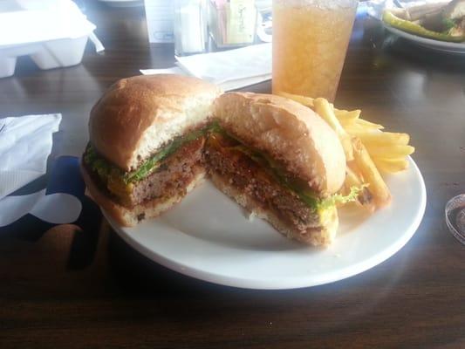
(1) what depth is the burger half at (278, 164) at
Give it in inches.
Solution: 16.2 in
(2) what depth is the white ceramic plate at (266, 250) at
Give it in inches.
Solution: 14.5 in
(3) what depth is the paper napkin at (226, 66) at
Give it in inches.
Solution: 23.1 in
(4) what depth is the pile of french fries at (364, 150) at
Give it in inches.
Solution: 15.8 in
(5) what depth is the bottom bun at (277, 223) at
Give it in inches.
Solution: 16.0 in
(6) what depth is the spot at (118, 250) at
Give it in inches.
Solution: 14.8 in
